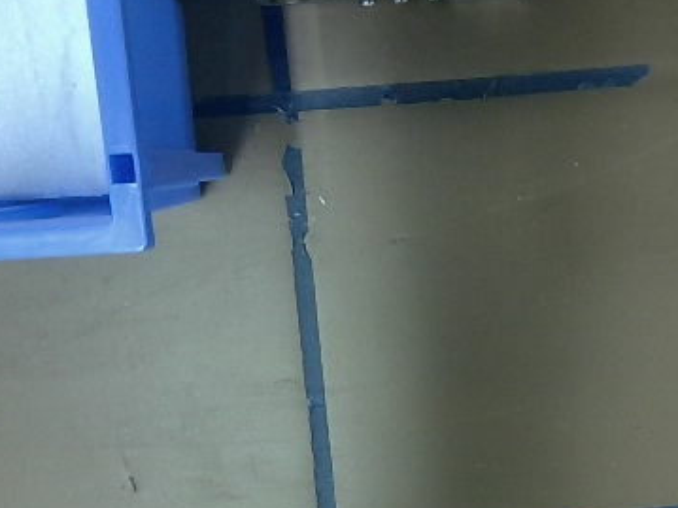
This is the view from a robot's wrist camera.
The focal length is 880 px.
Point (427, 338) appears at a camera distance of 0.463 m.
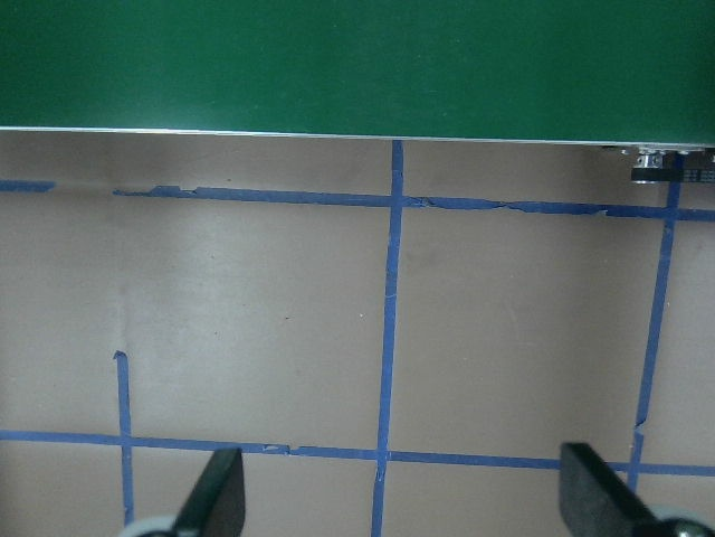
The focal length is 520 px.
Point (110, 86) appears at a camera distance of 0.373 m.
